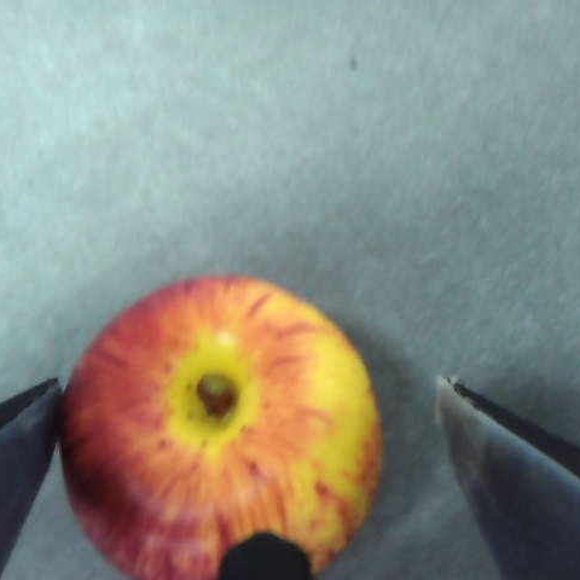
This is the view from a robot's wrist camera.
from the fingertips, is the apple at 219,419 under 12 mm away no
